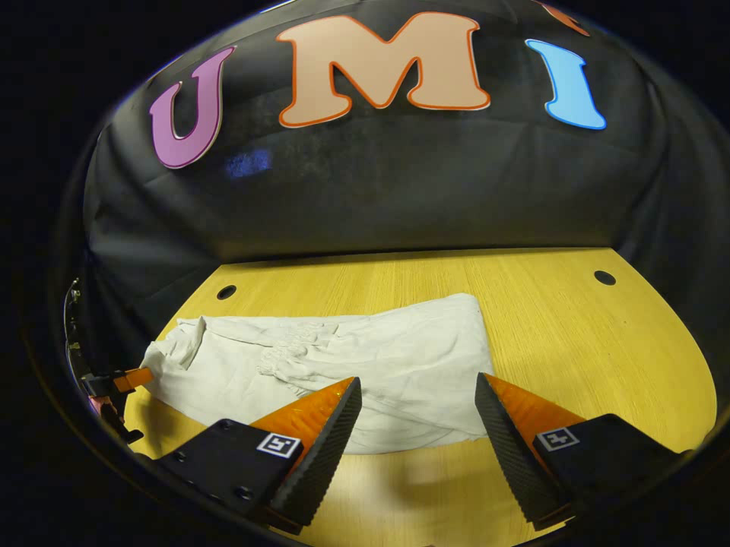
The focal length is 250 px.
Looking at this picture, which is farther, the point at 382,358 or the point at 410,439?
the point at 382,358

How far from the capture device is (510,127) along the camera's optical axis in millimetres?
298

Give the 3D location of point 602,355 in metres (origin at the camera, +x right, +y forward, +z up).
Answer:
(0.323, 0.200, -0.132)

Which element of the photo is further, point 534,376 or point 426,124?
point 426,124

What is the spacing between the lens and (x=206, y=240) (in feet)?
1.815

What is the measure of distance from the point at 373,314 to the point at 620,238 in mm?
660

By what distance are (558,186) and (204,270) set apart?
2.970 feet

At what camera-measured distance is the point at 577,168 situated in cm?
30.0

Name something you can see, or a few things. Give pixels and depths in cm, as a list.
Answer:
- trousers (352, 357): 27.4 cm
- table (573, 341): 24.0 cm

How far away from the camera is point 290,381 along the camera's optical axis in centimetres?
27.8

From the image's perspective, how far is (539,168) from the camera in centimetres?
32.7

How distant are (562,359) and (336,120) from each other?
1.757 feet

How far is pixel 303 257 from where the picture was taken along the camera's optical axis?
58.1 cm

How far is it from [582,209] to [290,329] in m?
0.631

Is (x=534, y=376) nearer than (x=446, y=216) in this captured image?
Yes

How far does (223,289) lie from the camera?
54.3 centimetres

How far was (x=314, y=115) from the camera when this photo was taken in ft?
1.060

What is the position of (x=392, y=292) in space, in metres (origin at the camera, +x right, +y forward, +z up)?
(0.048, 0.425, -0.039)
